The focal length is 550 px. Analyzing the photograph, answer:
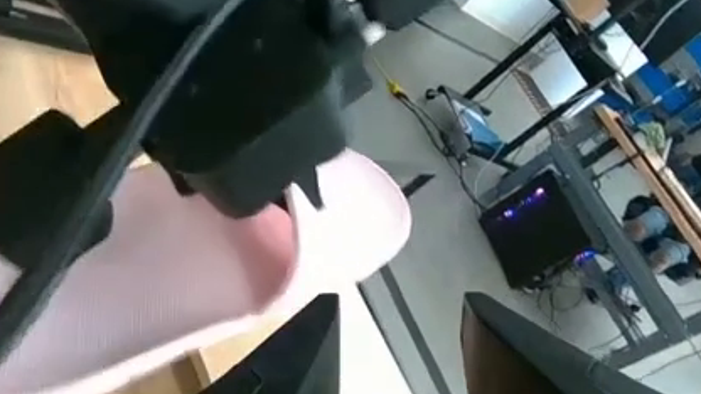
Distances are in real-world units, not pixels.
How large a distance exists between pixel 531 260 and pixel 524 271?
0.240ft

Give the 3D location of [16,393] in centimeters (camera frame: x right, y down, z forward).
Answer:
(-12.8, 7.5, 20.6)

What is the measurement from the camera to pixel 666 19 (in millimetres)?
2938

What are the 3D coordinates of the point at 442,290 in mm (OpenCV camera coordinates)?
(415, 422, 2444)

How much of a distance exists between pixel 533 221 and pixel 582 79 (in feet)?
3.39

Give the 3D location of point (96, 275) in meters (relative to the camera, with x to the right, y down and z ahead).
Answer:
(-0.112, 0.035, 0.241)

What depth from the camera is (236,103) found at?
16.0cm

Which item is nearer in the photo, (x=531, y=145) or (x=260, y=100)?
(x=260, y=100)

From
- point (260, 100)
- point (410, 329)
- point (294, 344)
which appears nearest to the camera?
point (294, 344)

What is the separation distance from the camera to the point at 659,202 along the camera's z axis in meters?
3.00

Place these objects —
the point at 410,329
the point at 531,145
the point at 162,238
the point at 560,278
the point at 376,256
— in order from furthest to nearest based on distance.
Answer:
the point at 531,145
the point at 560,278
the point at 410,329
the point at 376,256
the point at 162,238

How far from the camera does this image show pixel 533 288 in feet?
9.83

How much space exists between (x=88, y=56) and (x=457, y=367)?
197.5 cm

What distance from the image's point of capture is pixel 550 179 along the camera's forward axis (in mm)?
2962

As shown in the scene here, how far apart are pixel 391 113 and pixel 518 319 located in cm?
308.3

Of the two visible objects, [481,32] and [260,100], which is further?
[481,32]

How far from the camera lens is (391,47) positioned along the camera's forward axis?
367.1 centimetres

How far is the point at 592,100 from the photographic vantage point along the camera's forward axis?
3217 millimetres

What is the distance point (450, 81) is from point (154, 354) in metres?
3.97

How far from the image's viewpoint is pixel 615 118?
2963 mm

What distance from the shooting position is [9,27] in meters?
0.49

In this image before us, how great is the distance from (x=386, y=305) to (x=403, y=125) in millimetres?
1340

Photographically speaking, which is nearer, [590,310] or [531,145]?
[590,310]
